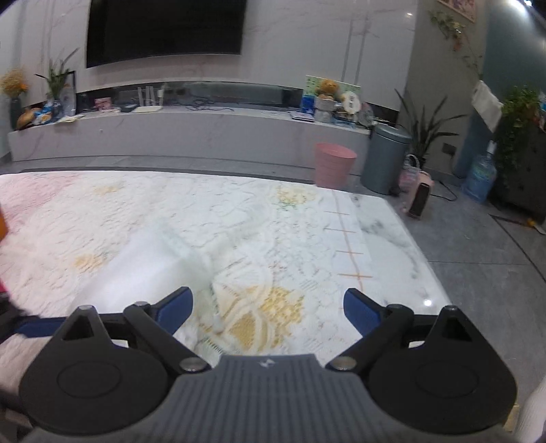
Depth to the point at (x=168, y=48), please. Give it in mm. The point at (x=168, y=48) sits about 1241 mm away.
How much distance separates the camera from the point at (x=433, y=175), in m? It's roughly 1.844 m from the lens.
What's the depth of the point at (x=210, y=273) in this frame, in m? Somewhere near 0.253 m.
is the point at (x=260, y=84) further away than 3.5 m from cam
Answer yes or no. no
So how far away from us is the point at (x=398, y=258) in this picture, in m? I'd say 0.315 m.
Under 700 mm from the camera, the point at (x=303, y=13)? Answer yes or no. no
